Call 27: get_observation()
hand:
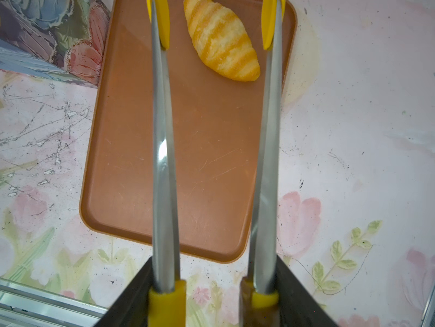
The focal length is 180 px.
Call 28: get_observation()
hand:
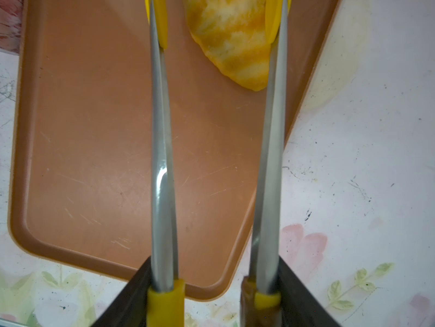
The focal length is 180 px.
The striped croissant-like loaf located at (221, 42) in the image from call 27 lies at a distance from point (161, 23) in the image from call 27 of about 0.18m.
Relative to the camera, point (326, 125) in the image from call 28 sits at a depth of 0.21m.
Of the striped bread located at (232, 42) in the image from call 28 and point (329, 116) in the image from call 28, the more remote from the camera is point (329, 116) in the image from call 28.
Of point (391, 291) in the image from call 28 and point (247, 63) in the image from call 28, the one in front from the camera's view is point (247, 63) in the image from call 28.
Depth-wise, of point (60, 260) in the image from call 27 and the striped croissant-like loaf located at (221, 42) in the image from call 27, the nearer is the striped croissant-like loaf located at (221, 42) in the image from call 27.
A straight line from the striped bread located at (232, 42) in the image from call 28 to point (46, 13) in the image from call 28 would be 0.18m long.
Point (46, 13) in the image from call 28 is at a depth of 0.16m.
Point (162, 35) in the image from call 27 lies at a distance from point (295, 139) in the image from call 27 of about 0.26m.
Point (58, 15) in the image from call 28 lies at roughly 0.17m from the camera.
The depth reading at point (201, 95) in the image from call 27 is 0.28m.
